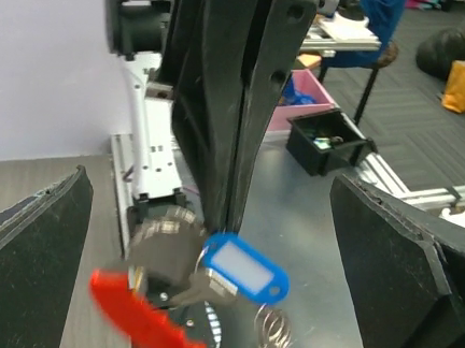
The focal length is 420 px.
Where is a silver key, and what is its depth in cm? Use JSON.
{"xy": [211, 289], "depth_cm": 20.3}
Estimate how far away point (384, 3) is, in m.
1.431
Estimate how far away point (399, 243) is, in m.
0.096
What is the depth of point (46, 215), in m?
0.109
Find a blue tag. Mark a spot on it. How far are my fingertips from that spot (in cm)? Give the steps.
Where the fingertips would meet: at (213, 182), depth: about 14.9 cm
Blue tag: at (261, 279), depth: about 19.7 cm
Ahead = object depth - fingertip depth = 19.7 - 14.9 = 4.8 cm
Right of the fingertips: about 2.1 cm
Down from the fingertips: about 5.1 cm
Distance = sqrt(ahead^2 + right^2 + down^2) = sqrt(4.8^2 + 2.1^2 + 5.1^2) = 7.3 cm
